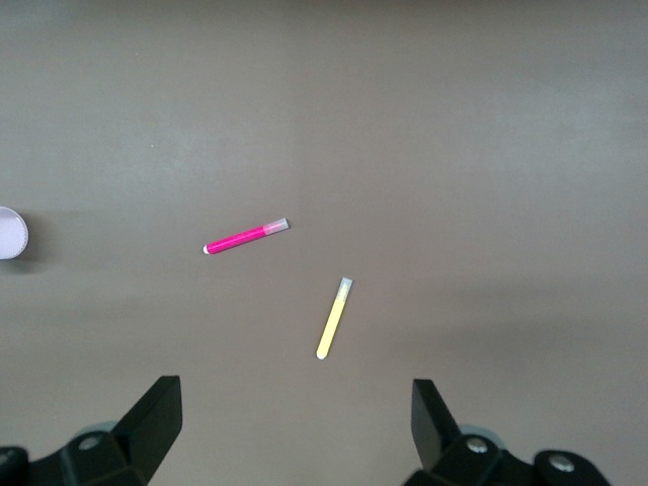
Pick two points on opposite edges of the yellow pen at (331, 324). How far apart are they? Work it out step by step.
Real span ~ 13.5 cm
Endpoints: (319, 359), (348, 278)
Apparent span = sqrt((348 - 319)**2 + (359 - 278)**2) = 86 px
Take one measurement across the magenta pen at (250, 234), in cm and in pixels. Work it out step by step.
Real span ~ 13.5 cm
Endpoints: (203, 251), (287, 222)
Apparent span = sqrt((287 - 203)**2 + (251 - 222)**2) = 89 px
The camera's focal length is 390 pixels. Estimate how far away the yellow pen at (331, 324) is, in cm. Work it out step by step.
Depth = focal length * real span / apparent span = 390 * 13.5 / 86 = 61.2 cm
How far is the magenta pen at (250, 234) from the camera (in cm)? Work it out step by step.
Depth = focal length * real span / apparent span = 390 * 13.5 / 89 = 59.2 cm
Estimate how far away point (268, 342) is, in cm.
61.6
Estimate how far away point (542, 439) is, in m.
0.62
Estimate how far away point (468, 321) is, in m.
0.61
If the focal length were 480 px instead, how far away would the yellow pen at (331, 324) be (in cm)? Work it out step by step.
Depth = focal length * real span / apparent span = 480 * 13.5 / 86 = 75.3 cm
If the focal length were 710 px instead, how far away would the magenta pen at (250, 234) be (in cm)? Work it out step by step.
Depth = focal length * real span / apparent span = 710 * 13.5 / 89 = 107.7 cm
